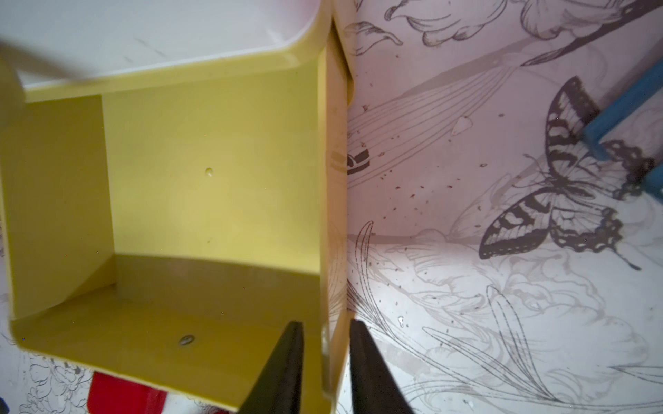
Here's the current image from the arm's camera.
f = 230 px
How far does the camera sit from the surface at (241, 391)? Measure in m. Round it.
Around 0.11m.
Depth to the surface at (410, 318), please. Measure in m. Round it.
Around 0.14m.
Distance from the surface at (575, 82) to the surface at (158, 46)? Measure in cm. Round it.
Around 18cm.
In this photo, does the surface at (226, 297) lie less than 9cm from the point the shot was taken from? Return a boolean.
False
